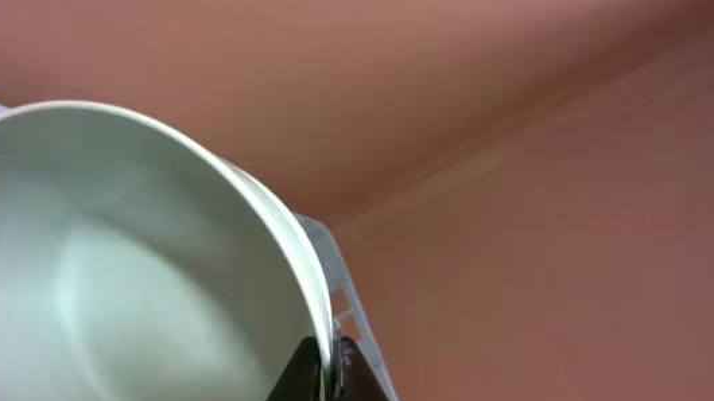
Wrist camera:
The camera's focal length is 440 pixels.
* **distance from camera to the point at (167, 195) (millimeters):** 125
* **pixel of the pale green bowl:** (88, 279)
